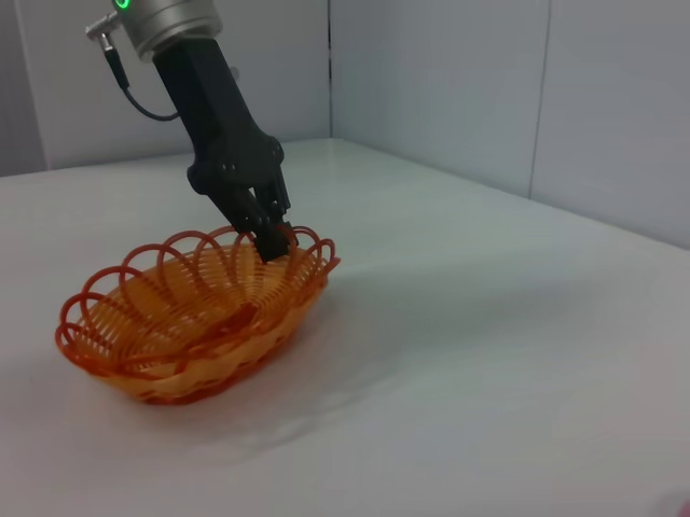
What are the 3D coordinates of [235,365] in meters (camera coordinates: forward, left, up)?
(0.347, 0.062, -0.056)

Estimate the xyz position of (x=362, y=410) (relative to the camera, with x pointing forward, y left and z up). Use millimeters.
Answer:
(339, -5, -79)

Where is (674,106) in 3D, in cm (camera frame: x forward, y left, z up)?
(54.1, -26.4, 12.6)

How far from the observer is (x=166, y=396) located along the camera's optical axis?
343 millimetres

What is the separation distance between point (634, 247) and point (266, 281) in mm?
322

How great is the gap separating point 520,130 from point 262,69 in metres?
0.424

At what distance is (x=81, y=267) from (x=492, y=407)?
13.76 inches

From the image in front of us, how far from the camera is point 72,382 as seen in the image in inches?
14.45

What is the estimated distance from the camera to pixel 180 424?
329mm

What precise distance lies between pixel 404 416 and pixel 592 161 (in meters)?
0.391

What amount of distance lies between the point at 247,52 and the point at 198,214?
1.227 feet

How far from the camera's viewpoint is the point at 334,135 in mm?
1038

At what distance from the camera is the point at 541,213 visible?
64.2 centimetres

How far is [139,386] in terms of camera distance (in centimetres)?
31.8

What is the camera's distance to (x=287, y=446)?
0.313 meters

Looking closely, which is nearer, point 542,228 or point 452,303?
point 452,303

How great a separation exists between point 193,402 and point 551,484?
0.599 feet

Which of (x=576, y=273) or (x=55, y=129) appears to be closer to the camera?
(x=576, y=273)

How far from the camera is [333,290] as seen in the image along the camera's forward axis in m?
0.480

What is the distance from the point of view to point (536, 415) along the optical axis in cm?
33.4

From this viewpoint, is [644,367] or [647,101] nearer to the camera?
[644,367]

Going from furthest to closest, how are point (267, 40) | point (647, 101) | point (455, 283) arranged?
point (267, 40)
point (647, 101)
point (455, 283)

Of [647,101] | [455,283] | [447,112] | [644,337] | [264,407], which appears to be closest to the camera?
[264,407]
